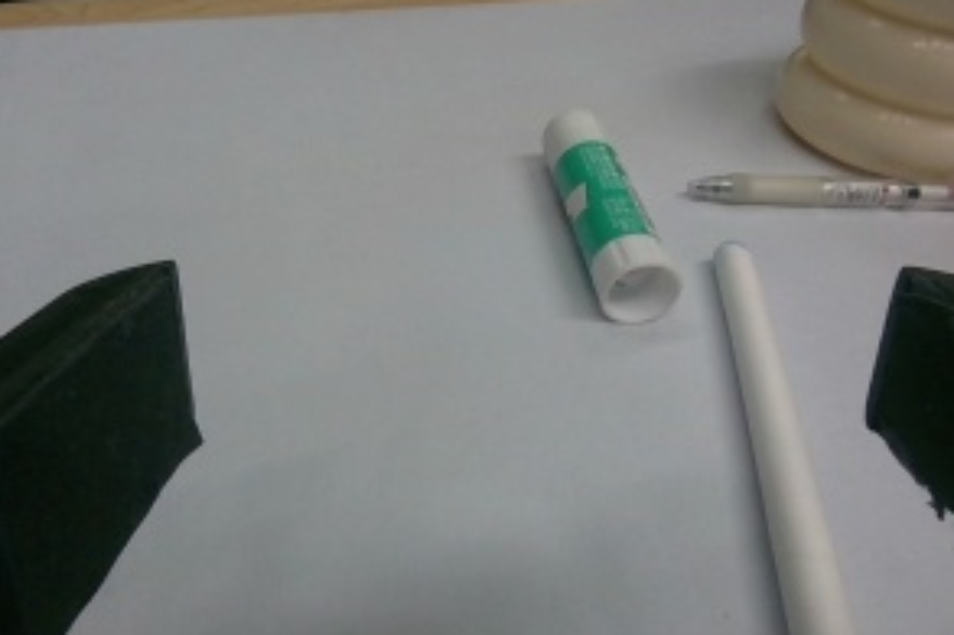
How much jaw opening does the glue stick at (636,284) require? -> 2.3cm
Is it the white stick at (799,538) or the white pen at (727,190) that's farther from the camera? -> The white pen, it's more distant.
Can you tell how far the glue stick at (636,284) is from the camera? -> I'd say 21.8cm.
